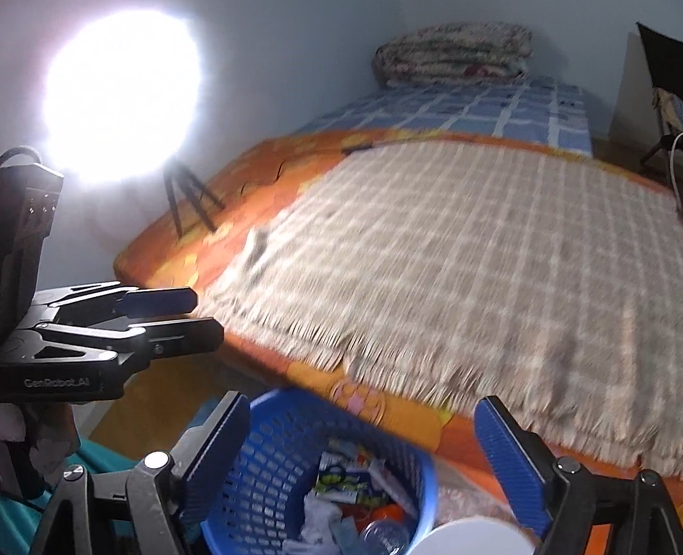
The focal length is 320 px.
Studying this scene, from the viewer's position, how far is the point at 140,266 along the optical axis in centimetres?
61.9

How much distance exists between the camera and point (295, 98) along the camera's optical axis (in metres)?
1.10

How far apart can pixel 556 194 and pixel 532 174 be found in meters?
0.07

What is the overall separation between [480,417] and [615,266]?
0.33 meters

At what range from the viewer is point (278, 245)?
1.507ft

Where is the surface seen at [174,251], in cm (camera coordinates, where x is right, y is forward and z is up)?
(-33.9, 59.7, 5.9)

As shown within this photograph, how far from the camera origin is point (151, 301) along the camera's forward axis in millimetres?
192

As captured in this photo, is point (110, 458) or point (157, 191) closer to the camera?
point (110, 458)

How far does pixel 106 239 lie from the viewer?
69.9 cm

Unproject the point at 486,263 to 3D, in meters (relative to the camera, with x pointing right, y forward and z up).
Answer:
(0.160, 0.335, 0.018)

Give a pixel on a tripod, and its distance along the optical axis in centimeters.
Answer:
(186, 189), 55.3 centimeters

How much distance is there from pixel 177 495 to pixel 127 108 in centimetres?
61.3

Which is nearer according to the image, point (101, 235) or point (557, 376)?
point (557, 376)

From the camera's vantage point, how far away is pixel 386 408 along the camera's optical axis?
252 millimetres

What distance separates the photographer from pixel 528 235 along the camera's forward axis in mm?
352

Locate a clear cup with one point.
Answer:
[384,538]

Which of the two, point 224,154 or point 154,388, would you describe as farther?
point 224,154

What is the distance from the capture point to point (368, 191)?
0.52m

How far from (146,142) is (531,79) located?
1751 millimetres
